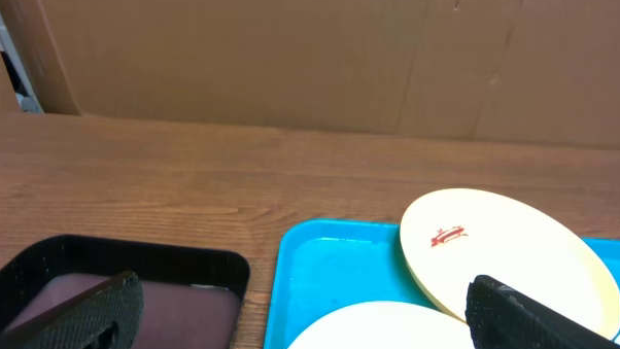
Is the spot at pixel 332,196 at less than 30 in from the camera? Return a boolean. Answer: True
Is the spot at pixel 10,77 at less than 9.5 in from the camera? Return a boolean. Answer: False
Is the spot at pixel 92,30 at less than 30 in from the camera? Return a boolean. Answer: True
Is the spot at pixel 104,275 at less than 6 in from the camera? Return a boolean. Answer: False
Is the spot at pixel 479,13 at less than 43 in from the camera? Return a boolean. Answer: True
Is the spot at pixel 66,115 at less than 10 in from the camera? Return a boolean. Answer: False
